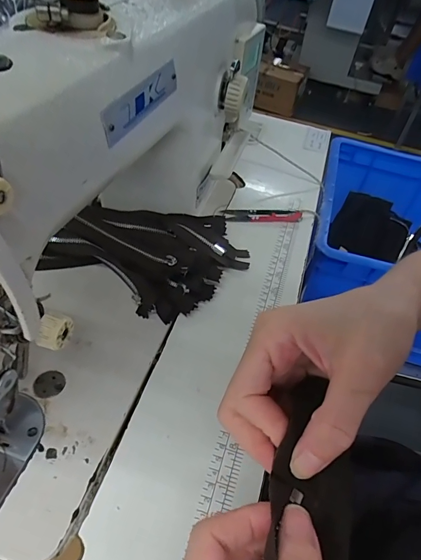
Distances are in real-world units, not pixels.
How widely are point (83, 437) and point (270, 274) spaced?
9.65 inches

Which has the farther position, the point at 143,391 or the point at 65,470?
the point at 143,391

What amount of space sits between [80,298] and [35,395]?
0.337ft

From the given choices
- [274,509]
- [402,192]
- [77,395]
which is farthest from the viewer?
[402,192]

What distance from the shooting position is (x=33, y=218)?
19.2 cm

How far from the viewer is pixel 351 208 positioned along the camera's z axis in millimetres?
746

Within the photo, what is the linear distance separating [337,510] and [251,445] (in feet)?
0.150

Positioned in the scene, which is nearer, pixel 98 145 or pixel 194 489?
pixel 98 145

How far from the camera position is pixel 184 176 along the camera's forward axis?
1.396ft

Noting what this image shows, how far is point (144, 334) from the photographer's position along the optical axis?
0.350m

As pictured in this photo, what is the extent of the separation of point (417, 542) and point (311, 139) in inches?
22.74

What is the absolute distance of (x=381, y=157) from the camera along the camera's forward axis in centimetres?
74.5

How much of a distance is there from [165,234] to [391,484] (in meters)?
0.401

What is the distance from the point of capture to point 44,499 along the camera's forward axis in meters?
0.253

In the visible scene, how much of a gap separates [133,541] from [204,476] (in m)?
0.061

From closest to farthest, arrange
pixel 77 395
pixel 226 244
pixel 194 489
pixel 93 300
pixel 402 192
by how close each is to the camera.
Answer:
1. pixel 194 489
2. pixel 77 395
3. pixel 93 300
4. pixel 226 244
5. pixel 402 192

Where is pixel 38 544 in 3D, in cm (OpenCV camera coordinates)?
(-11.1, 17.1, 23.7)

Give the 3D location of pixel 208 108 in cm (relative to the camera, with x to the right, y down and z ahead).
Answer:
(-0.1, -18.9, 42.3)

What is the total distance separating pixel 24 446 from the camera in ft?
0.903

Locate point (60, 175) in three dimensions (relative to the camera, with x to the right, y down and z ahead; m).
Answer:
(-0.076, -0.053, 0.197)

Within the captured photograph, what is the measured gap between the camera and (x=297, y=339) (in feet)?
0.565

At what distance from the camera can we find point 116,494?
10.17 inches

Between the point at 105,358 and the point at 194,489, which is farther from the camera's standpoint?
the point at 105,358
